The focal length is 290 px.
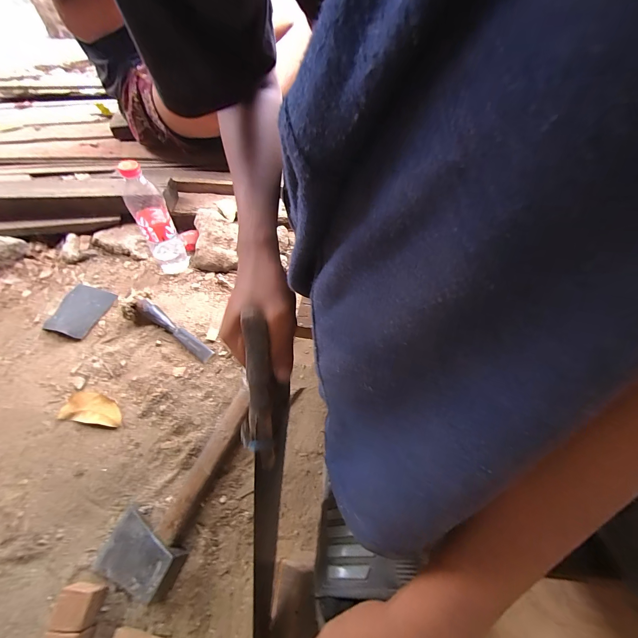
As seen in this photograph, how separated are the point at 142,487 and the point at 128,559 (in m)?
0.084

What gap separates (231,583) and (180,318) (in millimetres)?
420

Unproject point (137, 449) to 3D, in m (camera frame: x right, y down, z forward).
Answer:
(-0.277, 0.200, 0.440)

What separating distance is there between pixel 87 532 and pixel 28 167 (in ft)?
3.058

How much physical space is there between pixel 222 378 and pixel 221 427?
0.093 m

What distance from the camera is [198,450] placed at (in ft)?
1.421

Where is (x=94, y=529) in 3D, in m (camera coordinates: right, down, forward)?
(-0.305, 0.286, 0.394)

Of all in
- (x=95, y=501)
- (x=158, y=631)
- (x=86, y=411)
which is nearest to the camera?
(x=158, y=631)

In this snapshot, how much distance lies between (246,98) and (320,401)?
16.06 inches

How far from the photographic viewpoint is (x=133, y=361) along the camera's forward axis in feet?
1.684

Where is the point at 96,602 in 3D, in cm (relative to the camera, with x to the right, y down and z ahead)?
(-26.6, 33.7, 34.5)

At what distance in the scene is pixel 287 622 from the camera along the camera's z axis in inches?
11.08

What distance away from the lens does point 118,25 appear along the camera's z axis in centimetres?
69.1

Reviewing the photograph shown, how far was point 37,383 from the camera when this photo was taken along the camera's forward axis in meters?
0.499

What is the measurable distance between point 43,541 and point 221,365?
31.7 centimetres

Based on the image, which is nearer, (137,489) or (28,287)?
(137,489)

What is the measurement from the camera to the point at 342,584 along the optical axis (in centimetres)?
25.2

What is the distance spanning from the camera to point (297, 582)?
0.970 feet

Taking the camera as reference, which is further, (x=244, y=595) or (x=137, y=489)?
(x=137, y=489)

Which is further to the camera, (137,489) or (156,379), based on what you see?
(156,379)

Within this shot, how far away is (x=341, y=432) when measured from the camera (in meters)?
0.204

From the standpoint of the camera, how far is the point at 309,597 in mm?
288

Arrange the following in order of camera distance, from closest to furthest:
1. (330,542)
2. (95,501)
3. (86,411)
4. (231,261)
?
(330,542) → (95,501) → (86,411) → (231,261)
